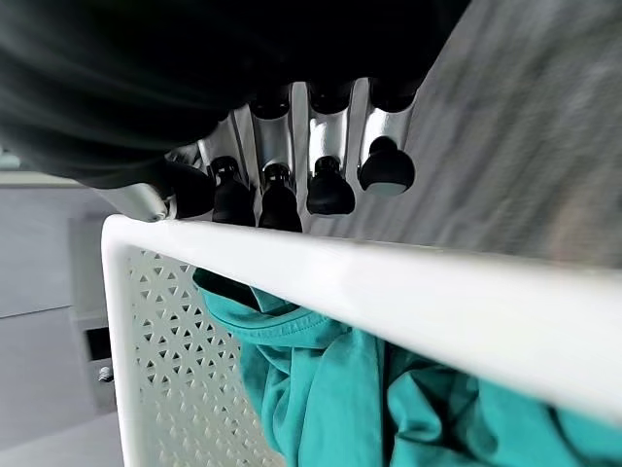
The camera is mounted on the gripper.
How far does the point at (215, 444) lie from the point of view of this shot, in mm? The point at (215, 444) has a depth from the camera of 218 mm.
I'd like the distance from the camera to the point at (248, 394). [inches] The distance from the camera to the point at (248, 394) is 8.9 in.
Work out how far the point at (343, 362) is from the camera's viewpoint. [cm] Seen from the camera, the point at (343, 362) lies at a depth of 15.1 cm.
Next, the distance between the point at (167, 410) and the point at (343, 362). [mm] The vector from the point at (167, 410) to the point at (343, 362) has a length of 123 mm.
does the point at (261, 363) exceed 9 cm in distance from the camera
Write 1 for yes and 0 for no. 1
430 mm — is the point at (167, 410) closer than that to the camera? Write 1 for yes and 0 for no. 1
